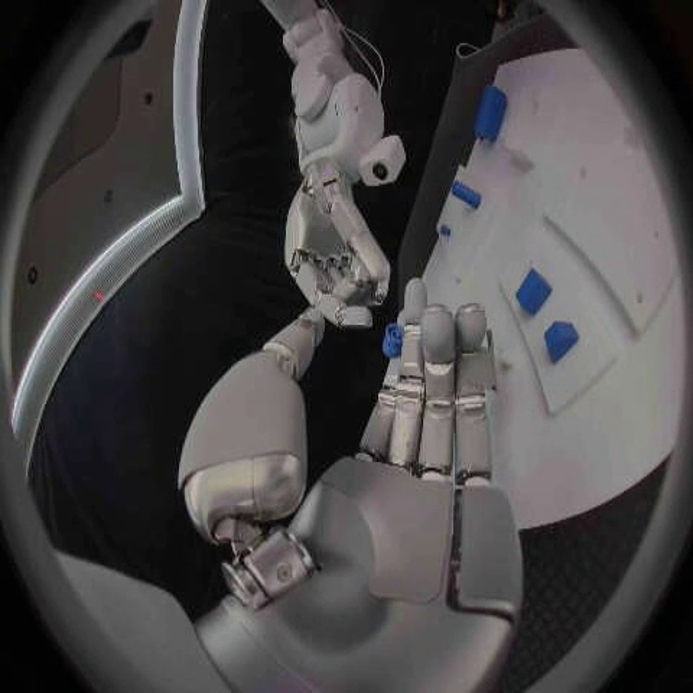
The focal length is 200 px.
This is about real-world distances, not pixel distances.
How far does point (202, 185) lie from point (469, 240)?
2135mm

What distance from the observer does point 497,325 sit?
0.488ft

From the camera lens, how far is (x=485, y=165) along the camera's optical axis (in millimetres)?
175

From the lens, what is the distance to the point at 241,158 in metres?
1.10

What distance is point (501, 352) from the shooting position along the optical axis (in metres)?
0.14

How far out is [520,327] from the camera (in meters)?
0.12

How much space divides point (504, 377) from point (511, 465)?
57 millimetres

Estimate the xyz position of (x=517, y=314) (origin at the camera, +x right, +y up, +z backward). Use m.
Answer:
(0.138, 0.022, -0.123)

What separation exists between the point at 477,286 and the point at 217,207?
2.15 meters

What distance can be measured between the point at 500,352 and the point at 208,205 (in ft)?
7.57

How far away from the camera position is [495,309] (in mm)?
153

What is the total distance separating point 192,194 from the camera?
4.053 feet

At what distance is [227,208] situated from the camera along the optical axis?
1.45 metres

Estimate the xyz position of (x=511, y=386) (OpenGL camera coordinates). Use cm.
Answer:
(12.8, -2.4, -12.0)

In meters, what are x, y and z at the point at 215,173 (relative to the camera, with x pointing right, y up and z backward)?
(-1.156, 1.217, -1.220)

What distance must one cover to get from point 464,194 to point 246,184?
1.71 metres

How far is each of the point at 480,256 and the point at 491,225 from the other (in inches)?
1.26

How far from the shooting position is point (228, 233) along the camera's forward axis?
1411 mm
